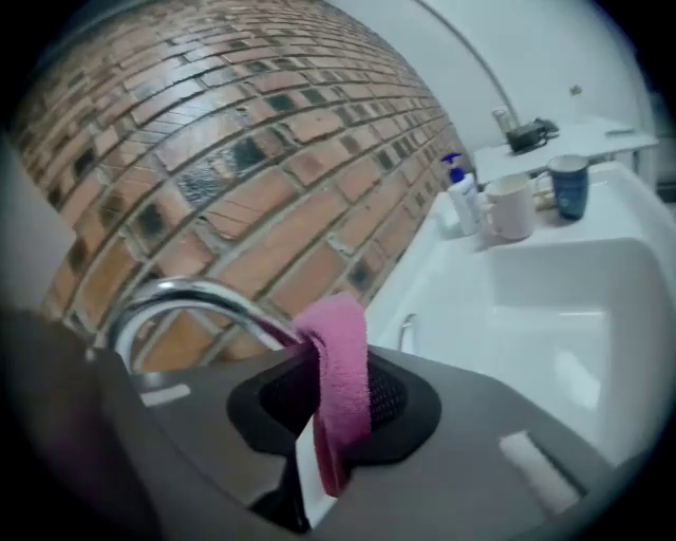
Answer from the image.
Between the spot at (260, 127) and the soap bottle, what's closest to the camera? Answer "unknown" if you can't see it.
the spot at (260, 127)
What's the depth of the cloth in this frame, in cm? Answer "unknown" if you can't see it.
approximately 8.6 centimetres
